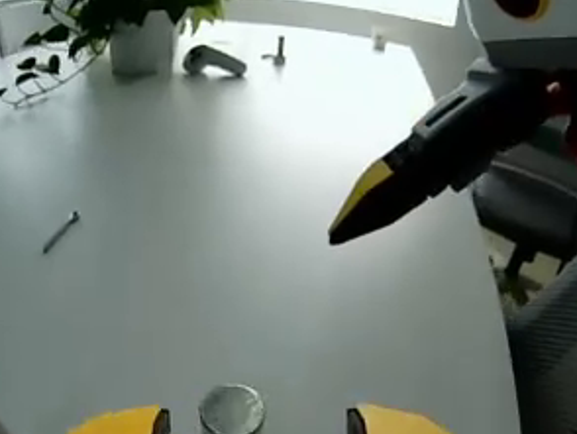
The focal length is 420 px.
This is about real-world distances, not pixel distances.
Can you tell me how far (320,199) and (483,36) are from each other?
22.3 cm

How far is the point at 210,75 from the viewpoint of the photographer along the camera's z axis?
0.765 metres

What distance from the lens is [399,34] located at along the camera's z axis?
6.812 feet

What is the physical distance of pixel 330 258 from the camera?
299 mm

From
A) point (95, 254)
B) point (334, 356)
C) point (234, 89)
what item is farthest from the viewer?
point (234, 89)

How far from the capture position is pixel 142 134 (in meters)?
0.466

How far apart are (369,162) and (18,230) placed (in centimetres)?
36.4

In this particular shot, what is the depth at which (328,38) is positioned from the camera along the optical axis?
1.518 m

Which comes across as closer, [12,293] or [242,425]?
[242,425]

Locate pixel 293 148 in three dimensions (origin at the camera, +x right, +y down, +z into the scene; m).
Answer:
(0.006, -0.078, 0.471)

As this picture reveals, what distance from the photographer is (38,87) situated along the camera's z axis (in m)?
0.643

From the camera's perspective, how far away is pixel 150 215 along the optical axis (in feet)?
1.044

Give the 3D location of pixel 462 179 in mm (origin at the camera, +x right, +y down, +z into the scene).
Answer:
(92, -20, 206)

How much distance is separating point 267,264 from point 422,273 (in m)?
0.114

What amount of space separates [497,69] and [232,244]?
0.211 metres

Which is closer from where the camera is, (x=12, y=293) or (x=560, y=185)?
(x=12, y=293)

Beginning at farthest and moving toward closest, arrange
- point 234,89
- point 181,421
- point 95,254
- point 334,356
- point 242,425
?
point 234,89, point 95,254, point 334,356, point 181,421, point 242,425

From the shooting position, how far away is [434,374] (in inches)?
8.44

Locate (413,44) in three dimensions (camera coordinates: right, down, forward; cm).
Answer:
(70.0, -94.8, 208.4)

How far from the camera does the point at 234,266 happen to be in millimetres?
277

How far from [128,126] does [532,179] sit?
1.337m

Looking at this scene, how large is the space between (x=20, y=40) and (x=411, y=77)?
1373 mm

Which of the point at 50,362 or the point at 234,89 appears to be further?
the point at 234,89
